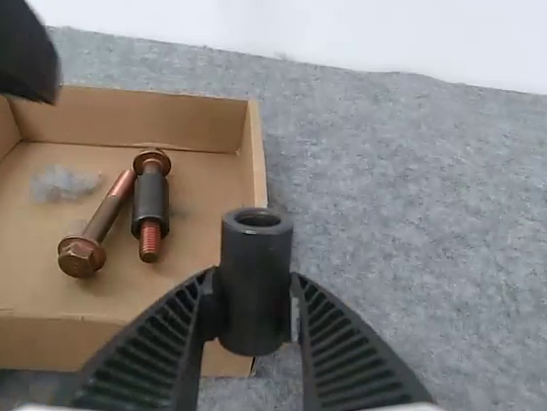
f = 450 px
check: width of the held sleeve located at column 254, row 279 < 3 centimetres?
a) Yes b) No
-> a) Yes
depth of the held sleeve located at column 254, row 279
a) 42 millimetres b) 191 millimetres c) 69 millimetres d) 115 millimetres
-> d) 115 millimetres
